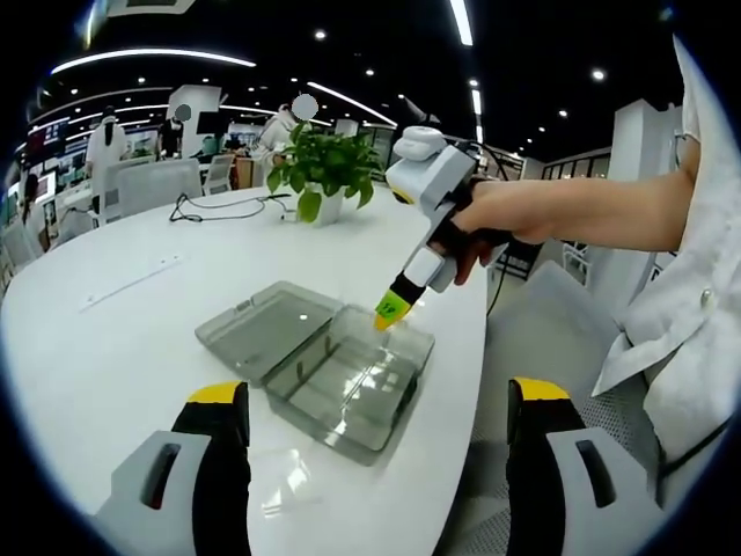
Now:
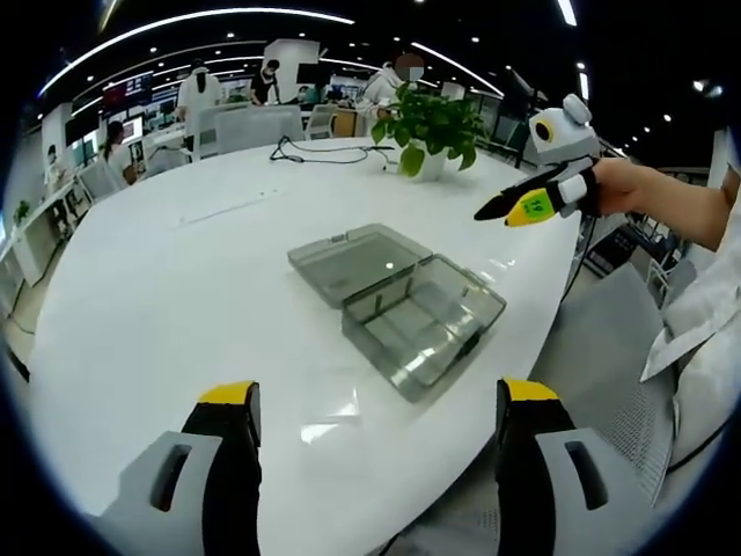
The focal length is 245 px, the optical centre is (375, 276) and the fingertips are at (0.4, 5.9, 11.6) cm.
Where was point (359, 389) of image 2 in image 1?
[308, 463]
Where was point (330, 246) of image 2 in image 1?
[237, 315]
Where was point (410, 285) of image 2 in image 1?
[329, 343]
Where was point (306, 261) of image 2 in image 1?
[214, 337]
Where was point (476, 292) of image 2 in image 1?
[399, 334]
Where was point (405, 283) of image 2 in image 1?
[324, 341]
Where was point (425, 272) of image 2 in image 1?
[341, 326]
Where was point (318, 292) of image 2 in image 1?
[234, 371]
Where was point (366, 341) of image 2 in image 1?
[297, 416]
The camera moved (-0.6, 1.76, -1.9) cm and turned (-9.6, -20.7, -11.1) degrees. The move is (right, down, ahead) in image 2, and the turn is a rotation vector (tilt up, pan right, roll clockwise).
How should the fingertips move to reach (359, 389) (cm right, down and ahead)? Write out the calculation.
Match in image 1: (308, 463)
Lens distortion: too large to triangulate
Depth by eye ≈ 21.0 cm
Right of the camera ≈ -1.5 cm
Down from the camera ≈ 10.5 cm
Offset = (right, down, depth) - fingertips = (-1.5, 10.5, 21.0) - (0.4, 5.9, 11.6) = (-1.9, 4.6, 9.4) cm
Between the fingers? no
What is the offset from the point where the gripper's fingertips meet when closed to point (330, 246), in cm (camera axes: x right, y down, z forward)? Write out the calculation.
Match in image 1: (237, 315)
Lens distortion: too large to triangulate
Depth by eye ≈ 33.2 cm
Right of the camera ≈ -6.3 cm
Down from the camera ≈ -4.2 cm
Offset = (right, down, depth) - fingertips = (-6.3, -4.2, 33.2) - (0.4, 5.9, 11.6) = (-6.7, -10.1, 21.6) cm
Between the fingers? no
